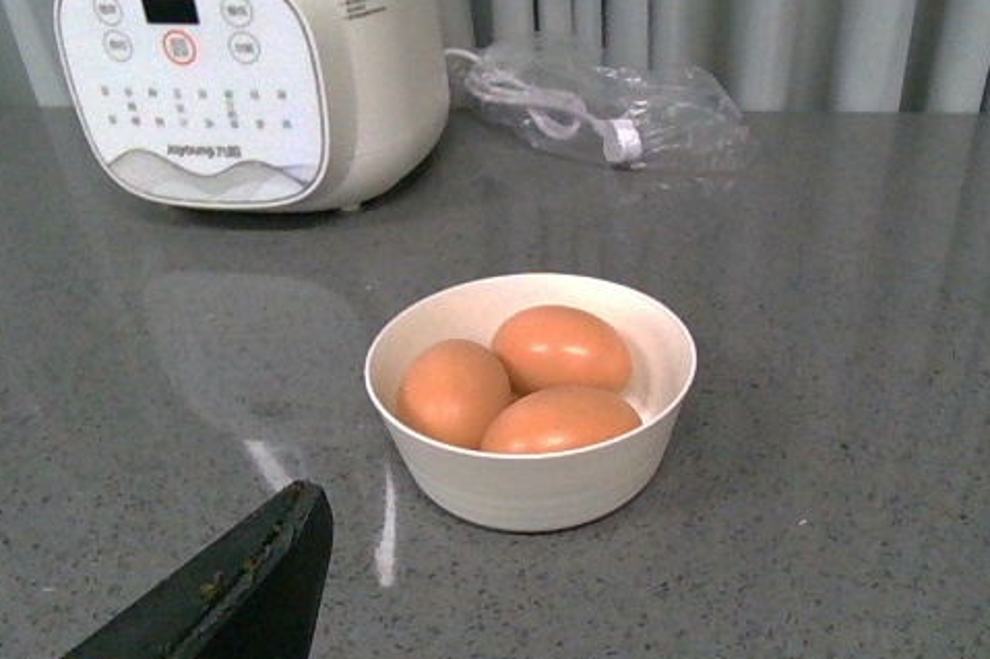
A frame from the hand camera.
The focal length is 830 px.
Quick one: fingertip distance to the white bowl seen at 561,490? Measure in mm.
164mm
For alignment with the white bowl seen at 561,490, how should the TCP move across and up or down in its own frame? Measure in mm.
15mm left, 108mm down
